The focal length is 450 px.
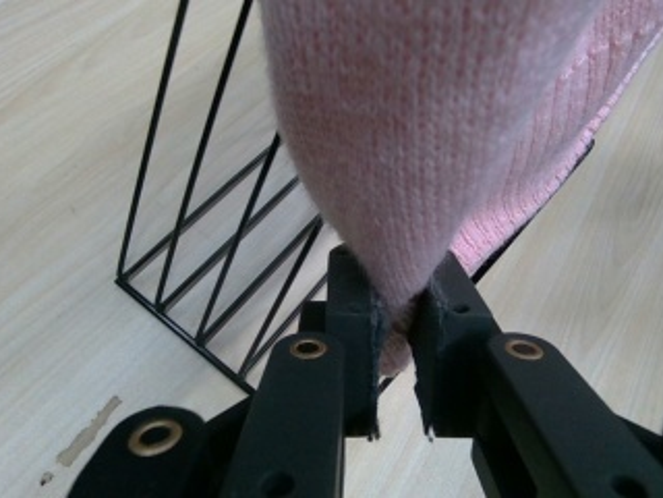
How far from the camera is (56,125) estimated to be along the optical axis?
32.4 cm

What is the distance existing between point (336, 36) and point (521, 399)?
5.6 cm

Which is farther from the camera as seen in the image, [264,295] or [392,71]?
[264,295]

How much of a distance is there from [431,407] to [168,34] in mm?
395

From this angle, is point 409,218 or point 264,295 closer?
point 409,218

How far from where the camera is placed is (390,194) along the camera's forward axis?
7.5cm

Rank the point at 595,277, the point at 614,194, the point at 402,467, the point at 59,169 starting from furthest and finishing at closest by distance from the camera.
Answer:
the point at 614,194, the point at 595,277, the point at 59,169, the point at 402,467

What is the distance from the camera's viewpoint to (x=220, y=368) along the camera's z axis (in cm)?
26.0

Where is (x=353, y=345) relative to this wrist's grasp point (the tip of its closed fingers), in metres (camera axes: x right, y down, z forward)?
(-0.010, 0.010, -0.033)

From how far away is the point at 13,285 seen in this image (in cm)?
27.0

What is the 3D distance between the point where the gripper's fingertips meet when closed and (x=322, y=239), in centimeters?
20.2

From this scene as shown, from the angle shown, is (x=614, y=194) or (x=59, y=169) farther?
(x=614, y=194)

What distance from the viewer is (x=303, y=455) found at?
5.1 centimetres

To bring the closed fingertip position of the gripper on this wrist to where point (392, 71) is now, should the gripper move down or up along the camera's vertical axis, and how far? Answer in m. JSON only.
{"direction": "up", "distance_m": 0.032}

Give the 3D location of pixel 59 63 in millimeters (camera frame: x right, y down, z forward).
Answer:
(-207, -141, 348)

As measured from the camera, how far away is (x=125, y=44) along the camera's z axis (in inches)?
14.42

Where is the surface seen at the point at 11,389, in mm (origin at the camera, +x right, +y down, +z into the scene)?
(-170, 75, 245)

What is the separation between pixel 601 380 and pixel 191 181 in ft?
0.94

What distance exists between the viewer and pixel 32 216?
0.952ft

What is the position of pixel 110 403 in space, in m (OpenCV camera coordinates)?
(-0.119, 0.084, 0.247)

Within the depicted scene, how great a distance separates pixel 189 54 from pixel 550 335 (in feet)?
1.15

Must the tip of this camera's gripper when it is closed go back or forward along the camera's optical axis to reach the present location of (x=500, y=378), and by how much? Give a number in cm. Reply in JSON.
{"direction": "back", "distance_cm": 4.7}

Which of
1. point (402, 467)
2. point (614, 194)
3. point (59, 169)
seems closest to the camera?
point (402, 467)

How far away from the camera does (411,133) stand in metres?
0.07

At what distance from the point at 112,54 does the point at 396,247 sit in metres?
0.37

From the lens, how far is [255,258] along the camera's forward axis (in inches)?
11.78
